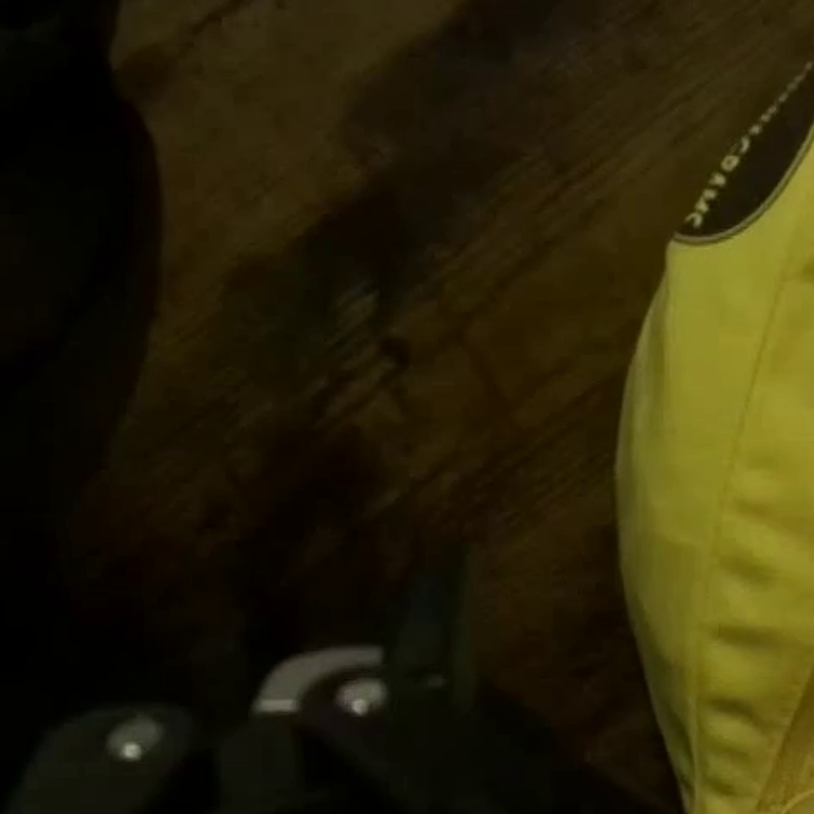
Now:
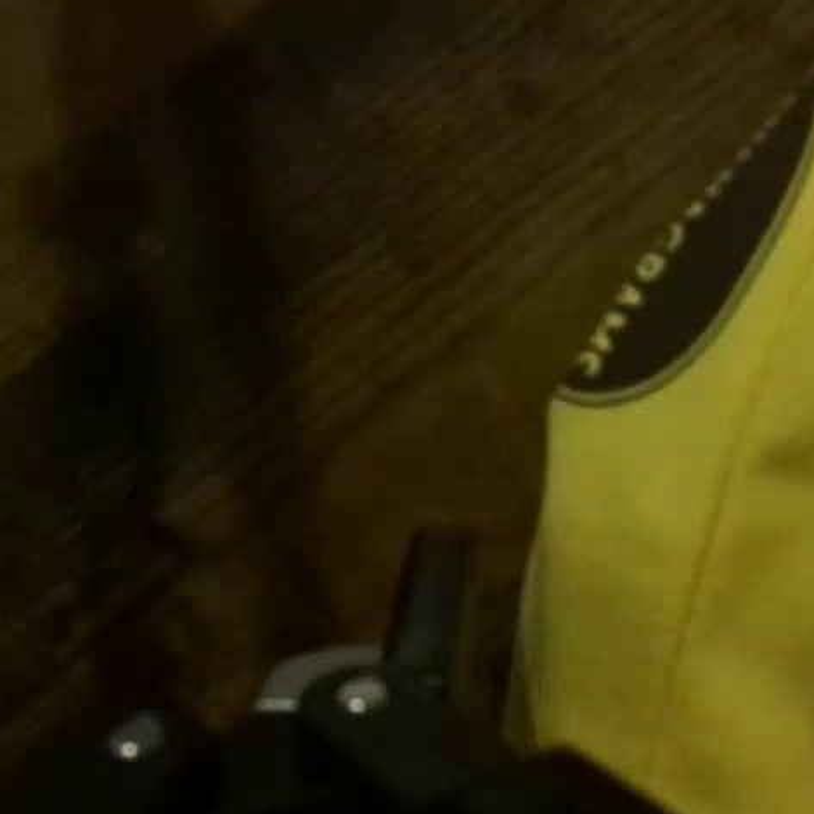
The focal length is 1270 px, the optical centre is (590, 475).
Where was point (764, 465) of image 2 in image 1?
[802, 274]
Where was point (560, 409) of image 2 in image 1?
[675, 247]
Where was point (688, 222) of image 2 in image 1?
[751, 136]
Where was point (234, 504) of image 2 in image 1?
[438, 324]
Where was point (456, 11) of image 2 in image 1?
[594, 4]
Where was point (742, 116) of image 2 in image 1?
[768, 74]
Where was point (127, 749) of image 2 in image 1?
on the gripper
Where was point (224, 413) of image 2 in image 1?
[434, 262]
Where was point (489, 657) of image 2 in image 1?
[600, 424]
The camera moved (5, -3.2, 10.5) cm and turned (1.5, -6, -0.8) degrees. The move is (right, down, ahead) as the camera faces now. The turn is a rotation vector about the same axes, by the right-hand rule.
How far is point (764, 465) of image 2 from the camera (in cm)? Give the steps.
Same point in image 1: (802, 274)
Lens distortion: small
Without the rotation = (802, 274) rotated by (-1.5, 6, 0.8) degrees = (943, 308)
Parallax in x = 943 - 764 = 179 px
Pixels from centre = 943 - 590 = 353 px
Depth = (focal length * move right - pixels from centre * move ahead) / parallax = (1270 * 5 - 353 * 10.5) / 179 = (6350 - 3706.5) / 179 = 2643.5 / 179 = 14.8 cm
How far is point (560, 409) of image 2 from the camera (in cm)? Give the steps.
Same point in image 1: (675, 247)
Lens distortion: small
Without the rotation = (675, 247) rotated by (-1.5, 6, 0.8) degrees = (812, 281)
Parallax in x = 812 - 560 = 252 px
Pixels from centre = 812 - 590 = 222 px
Depth = (focal length * move right - pixels from centre * move ahead) / parallax = (1270 * 5 - 222 * 10.5) / 252 = (6350 - 2331) / 252 = 4019 / 252 = 15.9 cm
